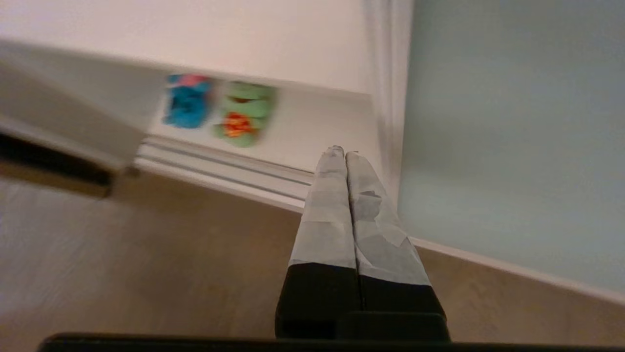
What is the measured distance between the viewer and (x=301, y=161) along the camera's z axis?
2.798 ft

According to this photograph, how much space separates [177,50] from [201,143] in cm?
56.7

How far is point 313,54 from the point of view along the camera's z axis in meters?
0.352

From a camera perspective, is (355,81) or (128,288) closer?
(355,81)

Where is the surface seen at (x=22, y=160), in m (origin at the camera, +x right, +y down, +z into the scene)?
(-0.789, -0.049, 0.834)

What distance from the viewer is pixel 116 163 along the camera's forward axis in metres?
0.970

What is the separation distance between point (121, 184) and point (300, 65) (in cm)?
96.9

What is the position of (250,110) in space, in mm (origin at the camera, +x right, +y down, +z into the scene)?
(-173, -184, 842)

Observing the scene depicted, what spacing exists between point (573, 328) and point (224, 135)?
971mm

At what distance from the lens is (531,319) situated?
2.388 ft

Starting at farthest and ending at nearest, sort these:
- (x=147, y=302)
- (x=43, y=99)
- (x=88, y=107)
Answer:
1. (x=147, y=302)
2. (x=88, y=107)
3. (x=43, y=99)

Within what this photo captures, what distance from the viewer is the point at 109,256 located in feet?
3.274

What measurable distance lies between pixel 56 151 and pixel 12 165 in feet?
0.895

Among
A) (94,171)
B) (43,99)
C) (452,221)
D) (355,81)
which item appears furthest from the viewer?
(94,171)

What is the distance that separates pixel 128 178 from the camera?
106.2cm

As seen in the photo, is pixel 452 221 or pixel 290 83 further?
pixel 452 221

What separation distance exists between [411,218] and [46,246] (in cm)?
119.8

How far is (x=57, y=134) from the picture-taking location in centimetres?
75.7

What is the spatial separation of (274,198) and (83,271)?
0.702 meters

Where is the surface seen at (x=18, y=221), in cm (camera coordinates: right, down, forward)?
(-106.5, 15.4, 111.2)

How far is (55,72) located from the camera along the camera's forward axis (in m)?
0.704

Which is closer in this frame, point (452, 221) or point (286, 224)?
point (452, 221)

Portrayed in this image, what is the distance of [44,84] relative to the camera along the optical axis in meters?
0.707
